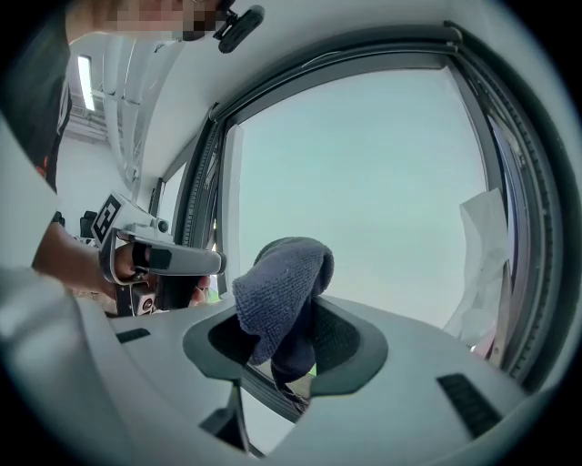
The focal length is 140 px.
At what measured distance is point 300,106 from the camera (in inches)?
13.36

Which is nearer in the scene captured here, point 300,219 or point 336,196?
point 336,196

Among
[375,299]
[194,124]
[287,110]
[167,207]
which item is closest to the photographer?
[375,299]

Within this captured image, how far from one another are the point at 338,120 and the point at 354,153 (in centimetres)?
10.7

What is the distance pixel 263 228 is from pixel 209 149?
35.4 cm

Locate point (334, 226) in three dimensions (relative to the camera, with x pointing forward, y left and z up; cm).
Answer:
(31.3, -10.3, 0.9)

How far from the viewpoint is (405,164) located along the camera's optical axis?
22.4 cm

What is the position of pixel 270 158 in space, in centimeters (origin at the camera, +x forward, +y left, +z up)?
(40.3, 6.2, 22.4)

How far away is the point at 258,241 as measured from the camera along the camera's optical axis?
433 mm

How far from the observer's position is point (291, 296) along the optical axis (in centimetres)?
7.1

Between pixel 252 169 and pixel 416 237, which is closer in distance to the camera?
pixel 416 237

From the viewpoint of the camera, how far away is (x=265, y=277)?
0.07 metres

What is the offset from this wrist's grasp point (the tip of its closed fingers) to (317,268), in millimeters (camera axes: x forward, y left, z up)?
(-20, -25, 28)

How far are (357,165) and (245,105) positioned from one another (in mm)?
458

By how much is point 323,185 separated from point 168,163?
160.3cm

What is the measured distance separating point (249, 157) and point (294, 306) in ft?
1.67

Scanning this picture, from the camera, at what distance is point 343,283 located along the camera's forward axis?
30.5 cm

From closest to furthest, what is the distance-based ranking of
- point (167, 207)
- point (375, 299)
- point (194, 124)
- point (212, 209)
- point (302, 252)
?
1. point (302, 252)
2. point (375, 299)
3. point (212, 209)
4. point (194, 124)
5. point (167, 207)

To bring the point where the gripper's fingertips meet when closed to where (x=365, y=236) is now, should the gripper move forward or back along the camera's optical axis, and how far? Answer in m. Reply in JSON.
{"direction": "forward", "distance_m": 0.171}

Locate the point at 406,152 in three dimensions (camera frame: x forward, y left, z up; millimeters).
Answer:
(218, -249, 166)

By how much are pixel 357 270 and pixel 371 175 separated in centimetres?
21.6

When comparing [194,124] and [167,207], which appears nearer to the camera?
[194,124]

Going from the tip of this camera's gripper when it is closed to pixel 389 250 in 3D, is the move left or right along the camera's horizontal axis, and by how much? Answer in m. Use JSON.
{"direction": "right", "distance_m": 0.216}

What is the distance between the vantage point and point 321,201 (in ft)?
1.07

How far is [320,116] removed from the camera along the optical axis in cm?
31.3

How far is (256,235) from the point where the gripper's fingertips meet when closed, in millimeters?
348

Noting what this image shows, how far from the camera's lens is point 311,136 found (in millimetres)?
330
